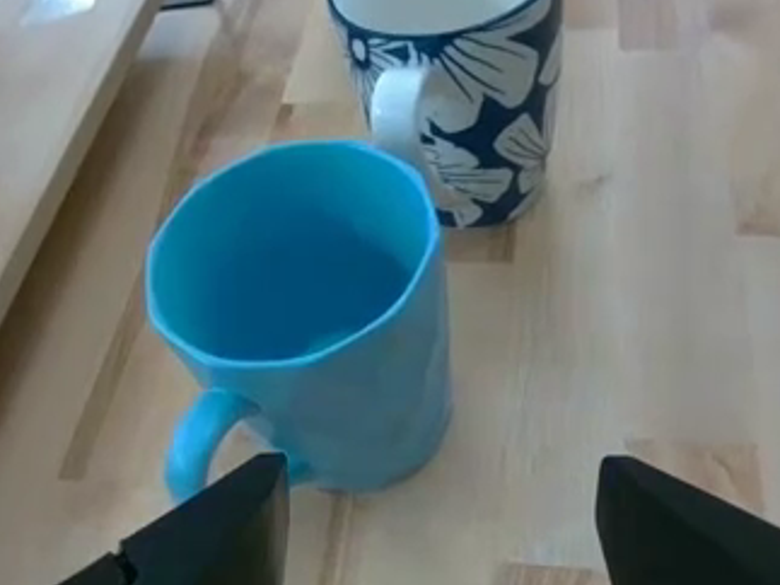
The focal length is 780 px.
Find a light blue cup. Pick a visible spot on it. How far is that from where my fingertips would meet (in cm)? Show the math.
Where the fingertips would meet: at (446, 487), depth ≈ 11.0 cm
Light blue cup: at (295, 259), depth ≈ 28.0 cm
Forward = object depth − fingertip depth = 28.0 − 11.0 = 17.0 cm
Right of the fingertips ≈ -3.8 cm
Down from the fingertips ≈ -5.1 cm
Distance = √(forward² + right² + down²) = √(17.0² + (-3.8)² + (-5.1)²) = 18.2 cm
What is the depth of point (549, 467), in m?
0.275
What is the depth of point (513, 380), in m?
0.298
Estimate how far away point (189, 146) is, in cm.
41.6
